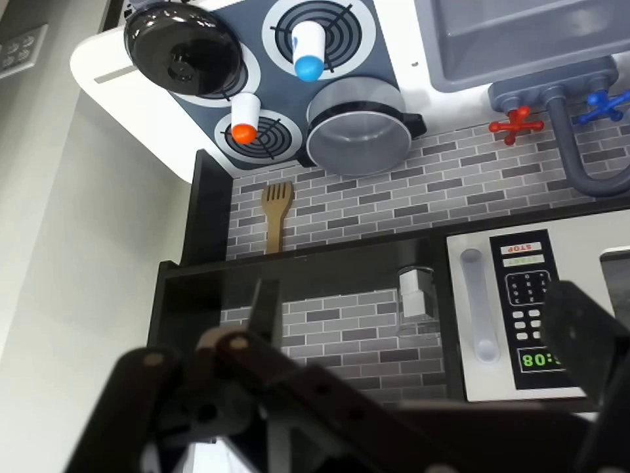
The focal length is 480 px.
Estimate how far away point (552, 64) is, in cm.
53.5
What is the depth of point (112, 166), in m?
0.942
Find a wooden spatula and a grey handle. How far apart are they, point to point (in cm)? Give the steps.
Wooden spatula: at (276, 199), depth ≈ 69.6 cm
Grey handle: at (486, 349), depth ≈ 39.2 cm
Gap across the image ≈ 24.9 cm
Depth gap = 69.6 − 39.2 = 30.4 cm
Straight-line distance = √(gap across the image² + depth gap²) = √(24.9² + 30.4²) = 39.3 cm
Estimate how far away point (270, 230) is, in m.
0.677
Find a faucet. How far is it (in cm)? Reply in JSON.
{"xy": [545, 87], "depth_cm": 53.9}
